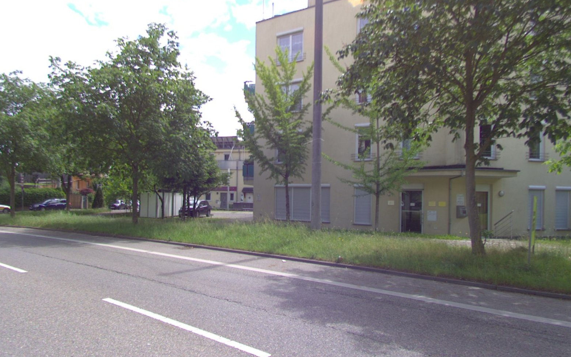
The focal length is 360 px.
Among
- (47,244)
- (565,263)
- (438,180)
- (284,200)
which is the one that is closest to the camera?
(565,263)

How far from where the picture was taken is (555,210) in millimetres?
18612

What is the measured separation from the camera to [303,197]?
2094cm

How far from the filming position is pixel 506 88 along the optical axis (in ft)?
24.3

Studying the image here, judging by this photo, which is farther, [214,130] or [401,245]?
[214,130]

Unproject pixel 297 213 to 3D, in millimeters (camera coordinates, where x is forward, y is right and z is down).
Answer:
(21040, 681, 1942)

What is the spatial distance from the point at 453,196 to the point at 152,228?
44.4 feet

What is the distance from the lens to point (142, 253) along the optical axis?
32.7 feet

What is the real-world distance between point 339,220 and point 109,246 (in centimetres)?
1205

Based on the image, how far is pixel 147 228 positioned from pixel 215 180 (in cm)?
904

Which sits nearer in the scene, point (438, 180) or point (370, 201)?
point (438, 180)

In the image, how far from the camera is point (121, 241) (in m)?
12.6

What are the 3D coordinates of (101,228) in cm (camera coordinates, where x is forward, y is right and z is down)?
(1543, -810, 211)

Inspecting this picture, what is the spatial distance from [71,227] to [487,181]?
63.9 feet

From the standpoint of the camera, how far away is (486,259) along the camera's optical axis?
765 cm

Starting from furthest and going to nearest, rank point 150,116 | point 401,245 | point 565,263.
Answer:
point 150,116, point 401,245, point 565,263

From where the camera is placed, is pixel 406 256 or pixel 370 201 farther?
pixel 370 201

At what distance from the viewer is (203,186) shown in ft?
74.0

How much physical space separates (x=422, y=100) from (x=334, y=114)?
1118cm

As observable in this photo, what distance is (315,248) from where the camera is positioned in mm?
9726

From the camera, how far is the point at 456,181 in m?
17.4

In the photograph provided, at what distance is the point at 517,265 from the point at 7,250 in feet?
40.5

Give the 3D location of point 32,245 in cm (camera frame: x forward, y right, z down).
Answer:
(1090, -797, 204)
